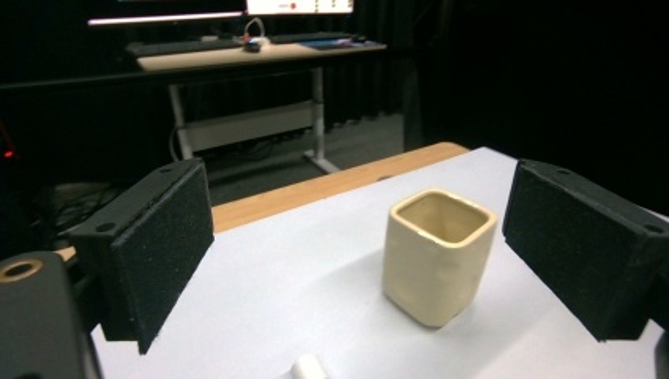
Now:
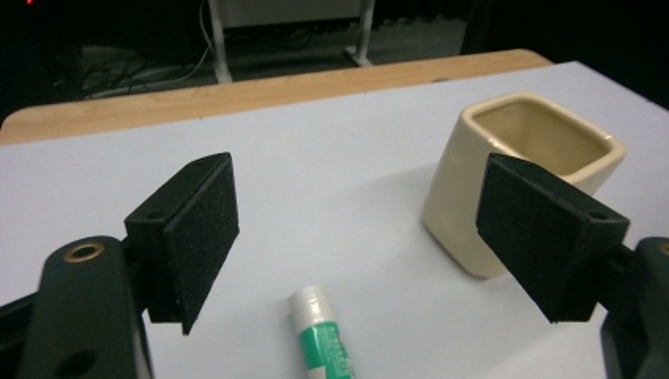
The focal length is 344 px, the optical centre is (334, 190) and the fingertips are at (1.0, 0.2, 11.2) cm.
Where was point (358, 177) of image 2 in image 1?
[329, 267]
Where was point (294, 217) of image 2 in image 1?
[282, 307]
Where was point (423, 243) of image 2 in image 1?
[387, 309]
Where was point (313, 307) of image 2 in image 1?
[310, 373]
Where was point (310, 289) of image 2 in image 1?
[305, 359]
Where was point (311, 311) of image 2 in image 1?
[308, 377]
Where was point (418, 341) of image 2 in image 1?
out of view
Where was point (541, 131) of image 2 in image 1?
[450, 212]
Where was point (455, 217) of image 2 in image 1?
[404, 284]
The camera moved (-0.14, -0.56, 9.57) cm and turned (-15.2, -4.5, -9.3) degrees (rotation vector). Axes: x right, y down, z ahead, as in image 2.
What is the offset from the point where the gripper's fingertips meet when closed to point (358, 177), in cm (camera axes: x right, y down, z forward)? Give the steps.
Match in image 1: (329, 267)
Lens distortion: small
Without the rotation = (329, 267) rotated by (15.2, 4.5, 9.3) degrees = (351, 175)
Disparity in x = 351 - 358 = -7 px, too small to triangulate
Depth: about 33.1 cm
Right of the camera = (x - centre x) * depth / focal length = (358 - 334) * 33.1 / 344 = 2.3 cm
Down from the camera = (y - centre y) * depth / focal length = (177 - 190) * 33.1 / 344 = -1.3 cm
From the fingertips = (right, down, depth) - fingertips = (2.3, -1.3, 33.1) - (1.0, 0.2, 11.2) = (1.3, -1.5, 21.9) cm
Between the fingers? no
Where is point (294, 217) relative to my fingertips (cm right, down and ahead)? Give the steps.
Match in image 1: (282, 307)
Lens distortion: small, but the shift is too small to rely on once the turn is undone
Depth: about 28.9 cm
Right of the camera = (x - centre x) * depth / focal length = (294 - 334) * 28.9 / 344 = -3.4 cm
Down from the camera = (y - centre y) * depth / focal length = (217 - 190) * 28.9 / 344 = 2.3 cm
From the fingertips = (right, down, depth) - fingertips = (-3.4, 2.3, 28.9) - (1.0, 0.2, 11.2) = (-4.4, 2.1, 17.7) cm
Between the fingers? no
